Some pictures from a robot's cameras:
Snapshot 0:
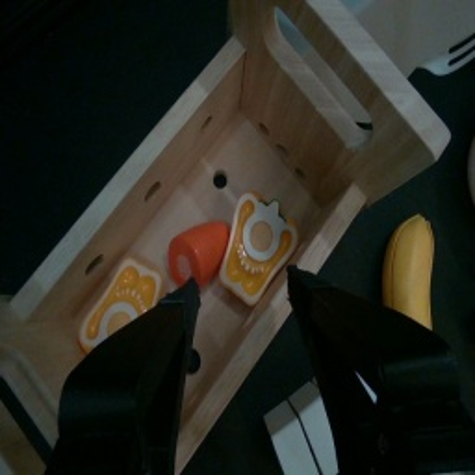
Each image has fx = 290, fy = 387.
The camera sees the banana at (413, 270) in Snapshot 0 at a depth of 23.7 cm.
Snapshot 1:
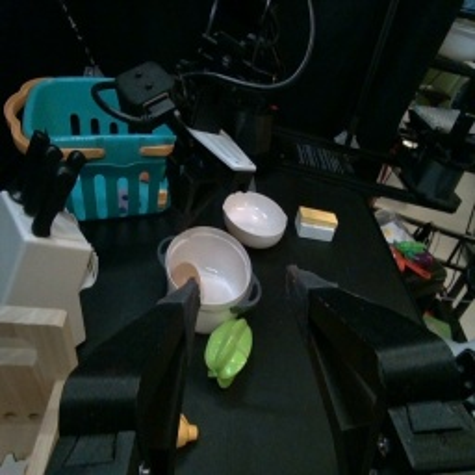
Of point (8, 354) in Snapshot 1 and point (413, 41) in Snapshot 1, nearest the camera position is point (8, 354) in Snapshot 1.
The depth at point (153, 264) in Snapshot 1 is 48.5 cm.
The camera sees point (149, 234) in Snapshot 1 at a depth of 52.6 cm.
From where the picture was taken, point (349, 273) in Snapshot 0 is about 26.5 cm away.
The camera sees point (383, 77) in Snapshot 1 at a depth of 104.0 cm.
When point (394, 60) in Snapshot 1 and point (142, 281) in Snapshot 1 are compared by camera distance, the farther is point (394, 60) in Snapshot 1.
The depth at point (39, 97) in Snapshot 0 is 26.4 cm.
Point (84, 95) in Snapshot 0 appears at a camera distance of 26.5 cm.
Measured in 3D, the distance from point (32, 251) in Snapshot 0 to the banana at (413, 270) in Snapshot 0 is 32.1 cm.
